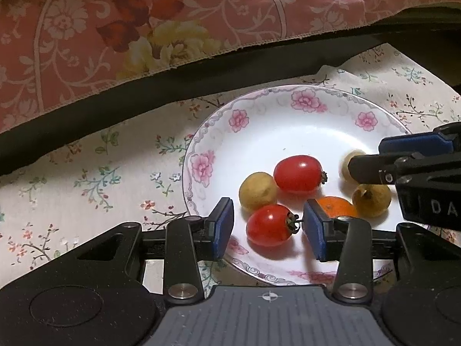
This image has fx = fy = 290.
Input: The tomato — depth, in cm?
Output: The tomato has a depth from the camera of 17 cm.
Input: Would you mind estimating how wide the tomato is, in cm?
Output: For the tomato, the width is 3 cm.
